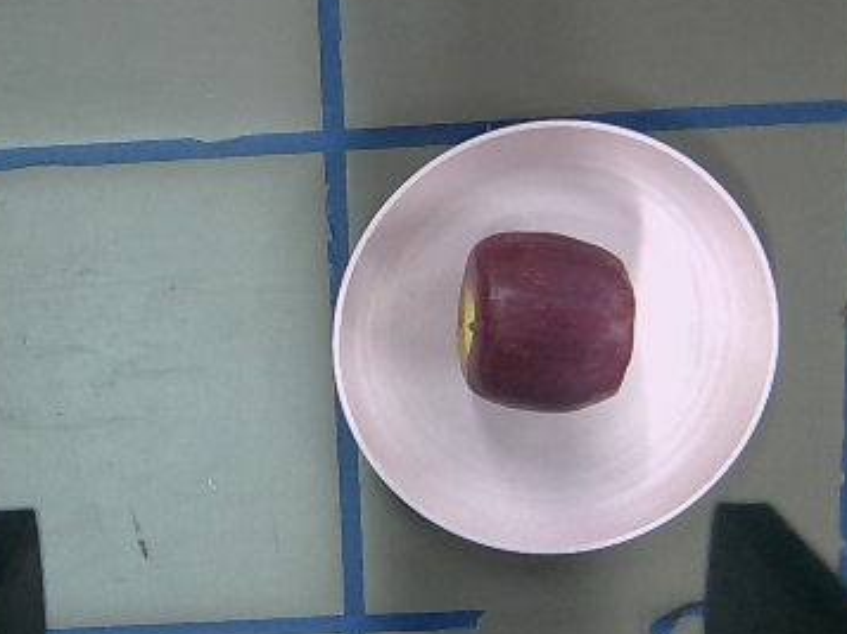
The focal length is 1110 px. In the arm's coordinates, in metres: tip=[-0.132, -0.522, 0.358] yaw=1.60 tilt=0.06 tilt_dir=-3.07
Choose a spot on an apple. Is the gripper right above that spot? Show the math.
Apple: at (549, 302)
Where the gripper would land: (337, 237)
Offset right in the image ≈ 0.082 m
Offset up in the image ≈ -0.018 m
Image right, in the arm's axes = (cos(yaw), sin(yaw)) = (cos(1.60), sin(1.60)) = (-0.029, 1.000)
Image up, in the arm's axes = (-sin(yaw), cos(yaw)) = (-1.000, -0.029)
Move = offset right × image right + offset up × image up = 0.082 × (-0.029, 1.000) + (-0.018) × (-1.000, -0.029) = (0.016, 0.083) m
Target = tip + move = (-0.132, -0.522) + (0.016, 0.083) = (-0.116, -0.439) m
Length of the move = √(0.016² + 0.083²) = 0.085 m
Lined up (within 0.02 m)? 0.085 ≥ 0.02, so no
